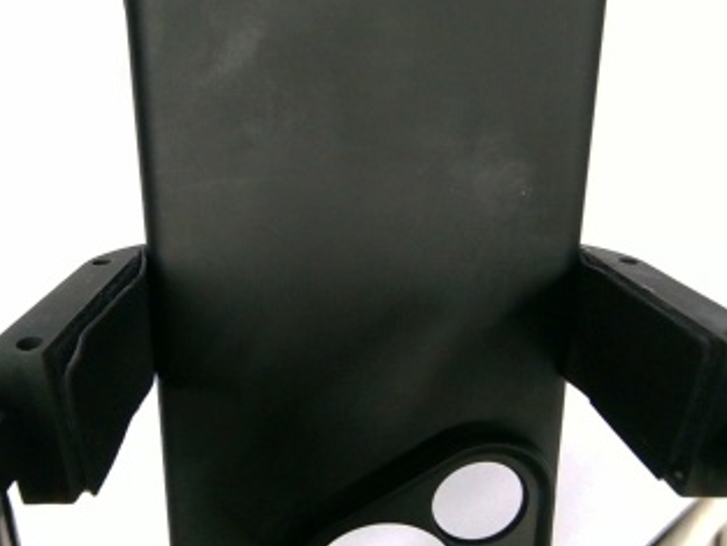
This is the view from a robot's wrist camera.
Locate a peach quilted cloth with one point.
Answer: I can't find the peach quilted cloth in this picture.
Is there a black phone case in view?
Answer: yes
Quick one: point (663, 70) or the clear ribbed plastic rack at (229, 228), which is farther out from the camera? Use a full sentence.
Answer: There isn't a clear ribbed plastic rack in this view.
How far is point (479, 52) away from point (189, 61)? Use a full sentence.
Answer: Going straight from point (479, 52) to point (189, 61) covers 4.4 centimetres.
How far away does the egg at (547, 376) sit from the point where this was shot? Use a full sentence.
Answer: I don't see an egg.
